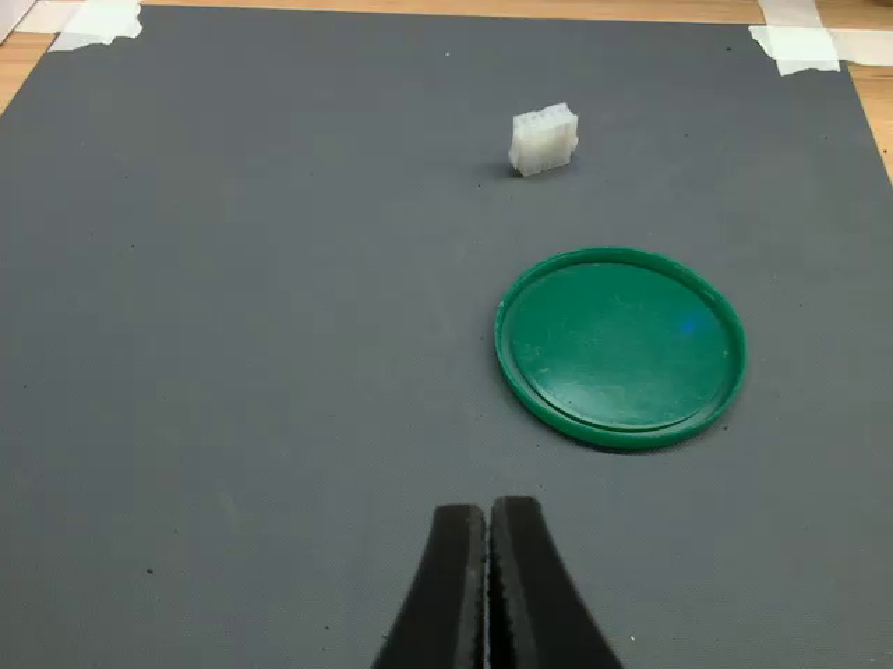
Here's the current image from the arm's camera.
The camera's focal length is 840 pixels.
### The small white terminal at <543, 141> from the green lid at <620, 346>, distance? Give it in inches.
The distance from the small white terminal at <543, 141> to the green lid at <620, 346> is 4.0 inches.

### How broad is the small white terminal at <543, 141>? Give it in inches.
The small white terminal at <543, 141> is approximately 1.1 inches in width.

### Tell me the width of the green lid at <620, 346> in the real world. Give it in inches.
Edge to edge, the green lid at <620, 346> spans 3.3 inches.

